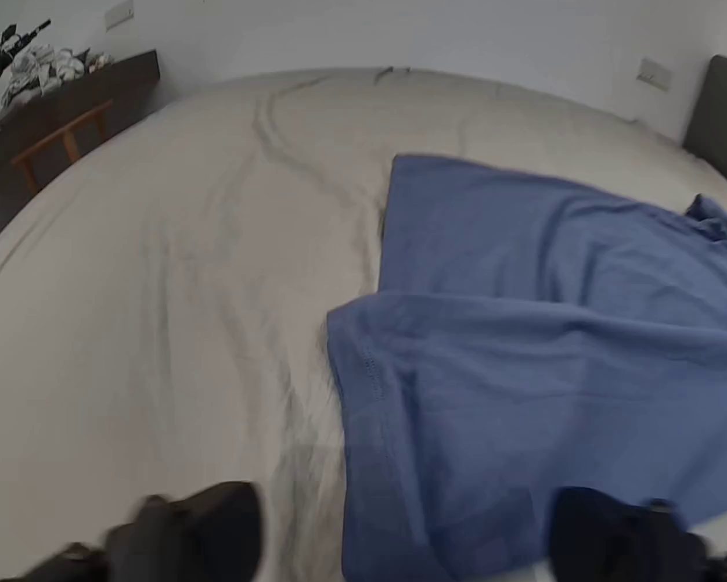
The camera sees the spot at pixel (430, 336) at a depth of 18.4 centimeters.
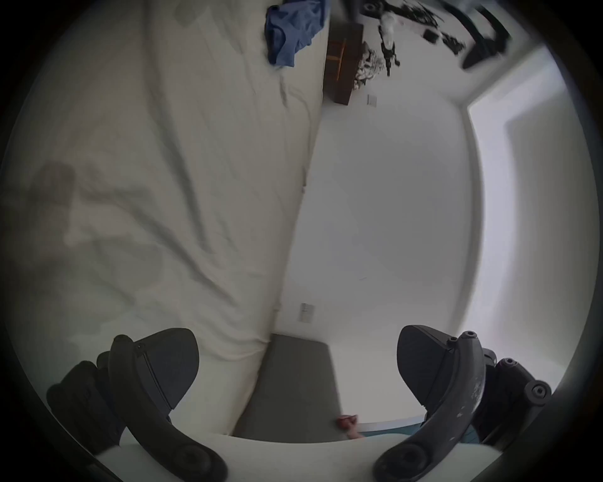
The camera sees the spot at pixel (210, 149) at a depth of 17.2 centimeters.
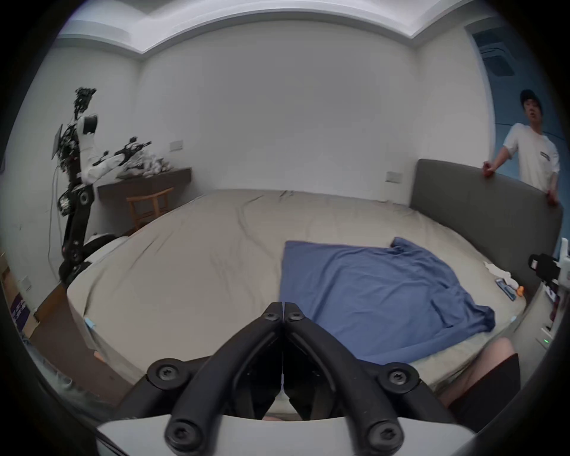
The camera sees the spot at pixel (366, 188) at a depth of 145.7 centimeters.
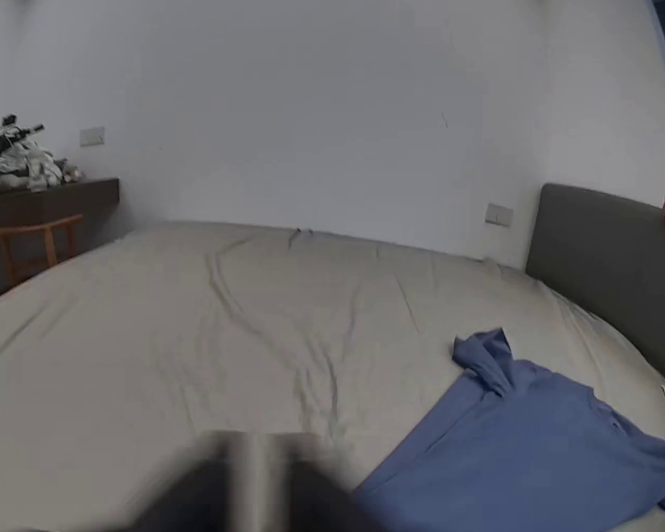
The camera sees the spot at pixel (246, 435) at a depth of 30.3 centimeters.
